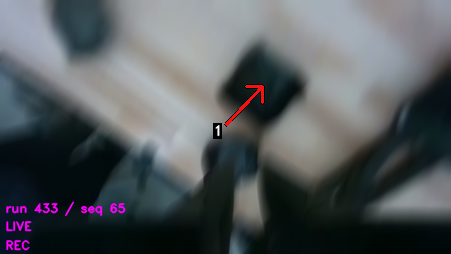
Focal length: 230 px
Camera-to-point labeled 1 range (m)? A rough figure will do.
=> 0.29 m
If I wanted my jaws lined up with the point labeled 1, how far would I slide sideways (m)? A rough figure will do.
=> right: 0.04 m
